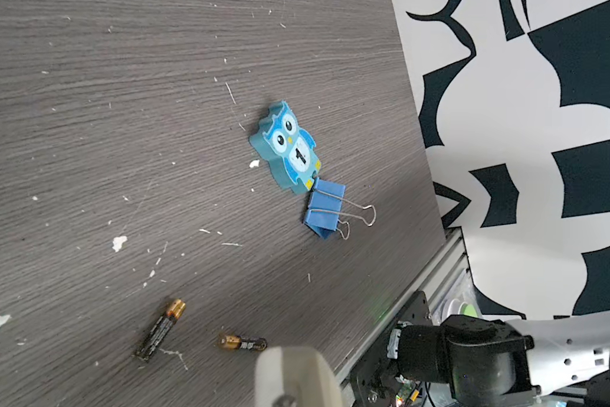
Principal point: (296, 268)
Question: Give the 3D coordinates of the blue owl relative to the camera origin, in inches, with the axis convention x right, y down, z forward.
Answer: (-1.0, -3.7, 13.9)

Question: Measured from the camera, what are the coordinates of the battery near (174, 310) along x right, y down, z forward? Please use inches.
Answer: (-3.6, 1.3, 10.5)

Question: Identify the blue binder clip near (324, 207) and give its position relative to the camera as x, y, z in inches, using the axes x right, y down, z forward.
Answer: (0.5, -1.8, 15.5)

